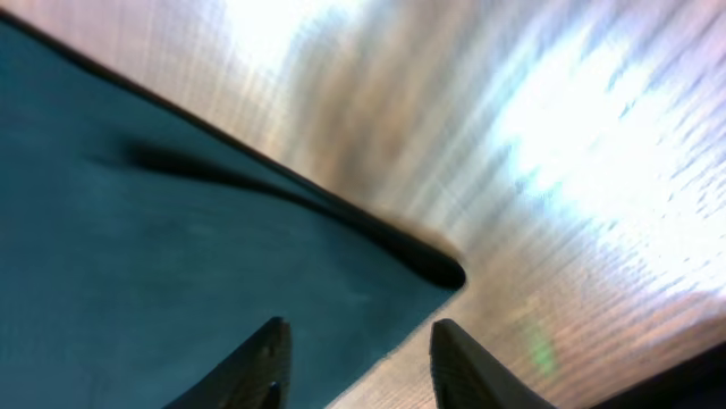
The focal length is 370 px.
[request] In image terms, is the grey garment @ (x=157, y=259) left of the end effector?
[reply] yes
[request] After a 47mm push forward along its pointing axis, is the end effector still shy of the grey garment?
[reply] yes
